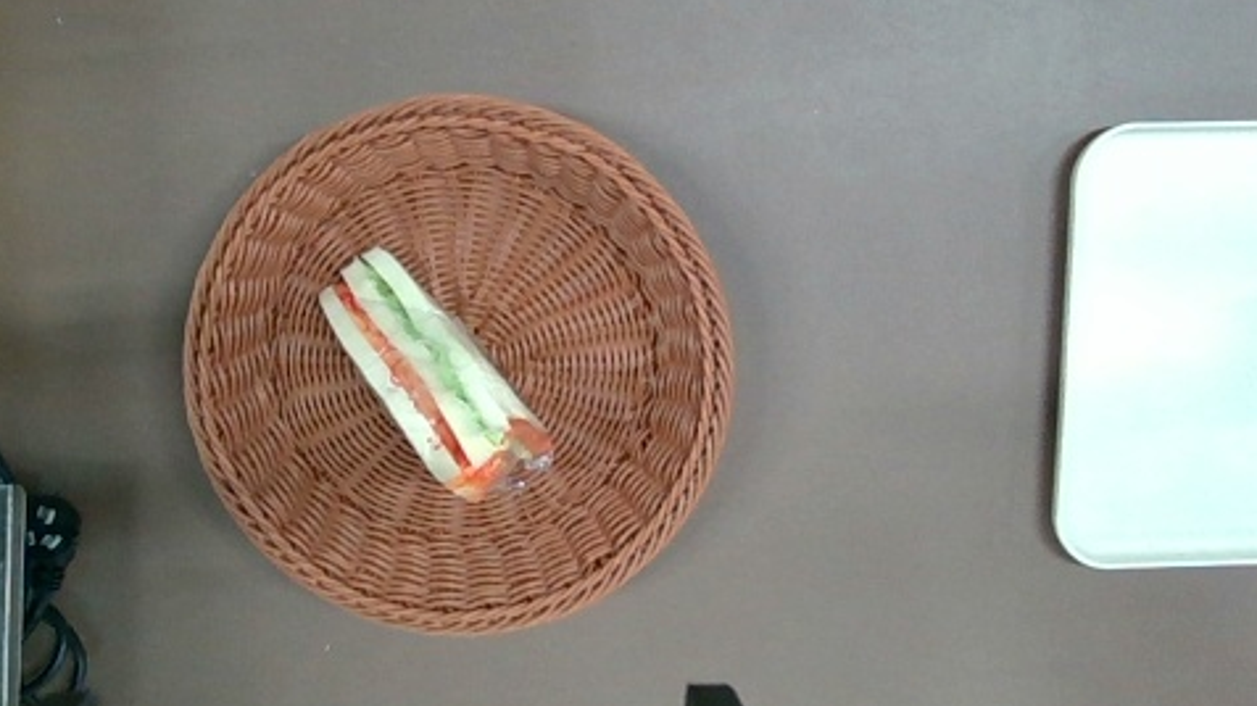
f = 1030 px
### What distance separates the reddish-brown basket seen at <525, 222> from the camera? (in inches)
approx. 22.6 in

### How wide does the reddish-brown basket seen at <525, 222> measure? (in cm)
approx. 29.0 cm

